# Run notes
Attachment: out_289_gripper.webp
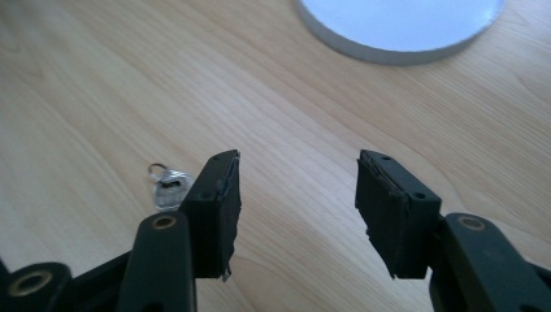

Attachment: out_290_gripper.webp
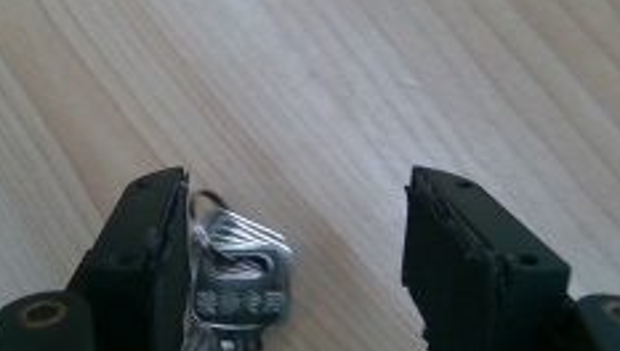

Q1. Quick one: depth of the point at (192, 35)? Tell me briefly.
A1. About 15.6 cm.

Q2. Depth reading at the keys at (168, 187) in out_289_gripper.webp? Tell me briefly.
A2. Around 19.2 cm.

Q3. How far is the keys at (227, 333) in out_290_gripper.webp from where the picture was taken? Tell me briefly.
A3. About 14.0 cm.

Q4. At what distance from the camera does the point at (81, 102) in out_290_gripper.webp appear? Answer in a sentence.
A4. The point at (81, 102) in out_290_gripper.webp sits about 15.1 cm away.

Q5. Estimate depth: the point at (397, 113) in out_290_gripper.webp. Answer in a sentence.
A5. It's about 15.6 cm away.

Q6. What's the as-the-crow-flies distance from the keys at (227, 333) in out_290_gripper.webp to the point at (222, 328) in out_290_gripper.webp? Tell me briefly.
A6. About 0.2 cm apart.

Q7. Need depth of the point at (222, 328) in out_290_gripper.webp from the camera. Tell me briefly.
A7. Maybe 14.0 cm.

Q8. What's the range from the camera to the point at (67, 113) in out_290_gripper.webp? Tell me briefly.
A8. About 15.0 cm.

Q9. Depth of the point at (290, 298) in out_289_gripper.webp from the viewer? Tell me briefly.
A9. 16.7 cm.

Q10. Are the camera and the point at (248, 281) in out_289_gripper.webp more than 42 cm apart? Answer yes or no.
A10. No

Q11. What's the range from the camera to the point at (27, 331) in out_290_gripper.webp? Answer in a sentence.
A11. It's 6.3 cm away.

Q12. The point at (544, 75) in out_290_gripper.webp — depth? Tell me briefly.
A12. Around 16.0 cm.

